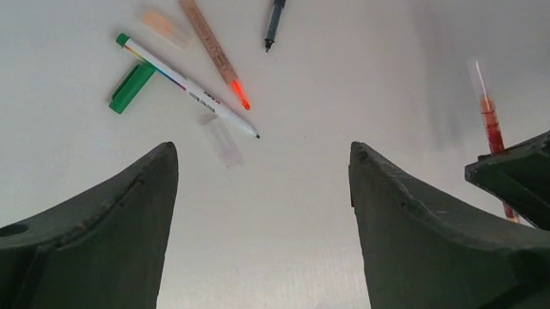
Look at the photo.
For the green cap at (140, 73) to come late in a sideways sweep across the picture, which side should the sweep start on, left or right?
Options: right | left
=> right
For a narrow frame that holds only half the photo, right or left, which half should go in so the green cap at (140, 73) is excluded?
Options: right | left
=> right
